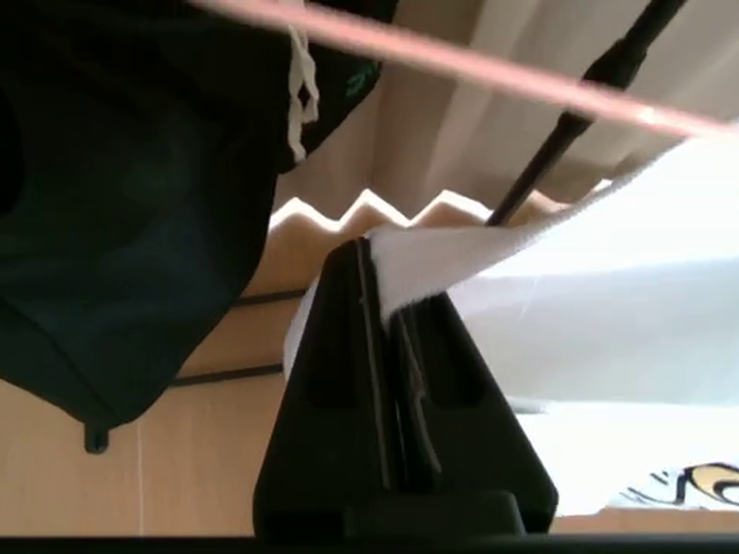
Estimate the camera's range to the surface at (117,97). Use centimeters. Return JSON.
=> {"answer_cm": 23.6}
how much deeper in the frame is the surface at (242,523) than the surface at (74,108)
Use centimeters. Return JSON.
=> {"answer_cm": 77.1}
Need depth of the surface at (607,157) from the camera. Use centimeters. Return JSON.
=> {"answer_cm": 105.3}
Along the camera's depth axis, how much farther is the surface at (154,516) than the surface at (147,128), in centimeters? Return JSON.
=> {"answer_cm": 72.0}
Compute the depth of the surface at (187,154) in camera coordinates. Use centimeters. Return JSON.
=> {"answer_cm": 31.2}
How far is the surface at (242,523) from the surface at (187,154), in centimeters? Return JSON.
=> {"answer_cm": 90.5}
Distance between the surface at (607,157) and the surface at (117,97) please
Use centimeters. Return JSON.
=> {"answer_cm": 103.1}
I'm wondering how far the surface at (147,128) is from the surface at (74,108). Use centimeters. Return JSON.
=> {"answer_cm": 4.3}
